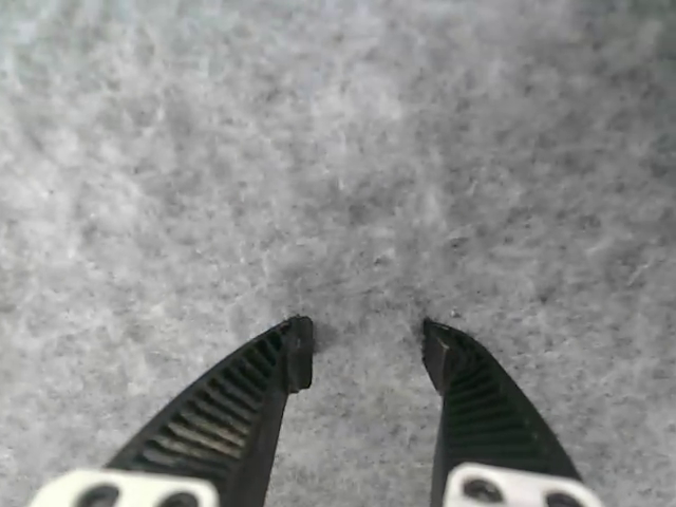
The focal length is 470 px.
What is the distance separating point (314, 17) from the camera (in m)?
0.091

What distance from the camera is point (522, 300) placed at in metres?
0.114

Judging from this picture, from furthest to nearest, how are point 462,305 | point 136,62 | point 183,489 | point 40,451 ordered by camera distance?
point 40,451, point 462,305, point 136,62, point 183,489

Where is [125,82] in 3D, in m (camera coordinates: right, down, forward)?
(-0.045, -0.034, 0.096)

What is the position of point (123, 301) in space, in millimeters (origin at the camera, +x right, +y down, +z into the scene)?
(-55, 12, 117)

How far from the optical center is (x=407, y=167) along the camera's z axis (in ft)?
0.333

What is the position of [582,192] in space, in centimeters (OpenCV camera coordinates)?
(5.1, -1.3, 10.3)

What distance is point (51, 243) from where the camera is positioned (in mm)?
111

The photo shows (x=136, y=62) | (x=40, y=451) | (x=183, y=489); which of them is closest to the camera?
(x=183, y=489)

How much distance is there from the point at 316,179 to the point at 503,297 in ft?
0.172

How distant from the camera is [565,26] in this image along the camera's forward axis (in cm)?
9.0

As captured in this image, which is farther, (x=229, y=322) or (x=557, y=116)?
(x=229, y=322)

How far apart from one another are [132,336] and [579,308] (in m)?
0.110

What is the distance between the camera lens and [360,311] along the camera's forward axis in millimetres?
116

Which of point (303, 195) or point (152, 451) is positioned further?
point (303, 195)

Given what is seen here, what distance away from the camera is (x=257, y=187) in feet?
0.342

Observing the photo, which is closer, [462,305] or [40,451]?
[462,305]

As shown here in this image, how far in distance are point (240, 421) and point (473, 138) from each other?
7.2cm

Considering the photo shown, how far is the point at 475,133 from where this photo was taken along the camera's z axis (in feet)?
0.323

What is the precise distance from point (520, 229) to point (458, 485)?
2.28 inches

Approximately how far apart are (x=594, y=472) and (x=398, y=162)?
10.7cm

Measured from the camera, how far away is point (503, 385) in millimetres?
98

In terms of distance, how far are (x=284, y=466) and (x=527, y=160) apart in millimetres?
105
